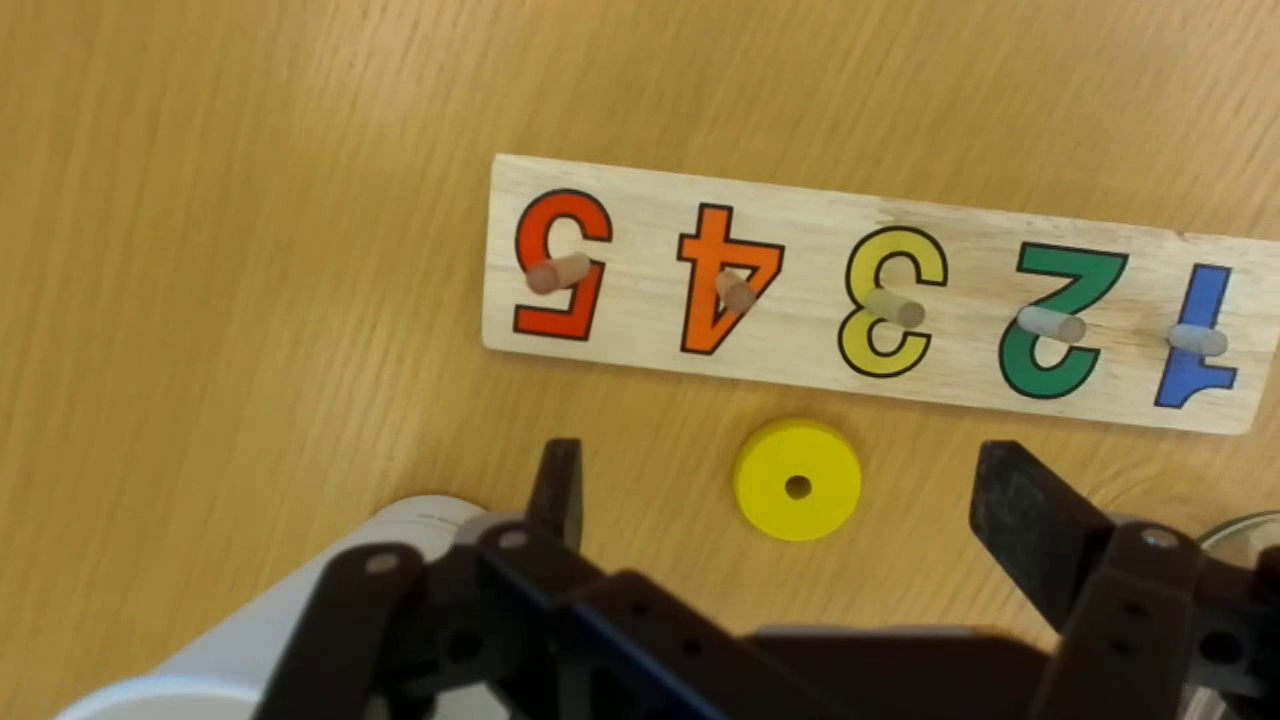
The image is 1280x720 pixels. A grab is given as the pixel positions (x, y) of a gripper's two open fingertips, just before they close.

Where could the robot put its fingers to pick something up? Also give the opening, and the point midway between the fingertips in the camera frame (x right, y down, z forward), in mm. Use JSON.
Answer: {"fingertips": [[703, 510], [886, 436]], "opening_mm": 59, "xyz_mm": [46, 33, 221]}

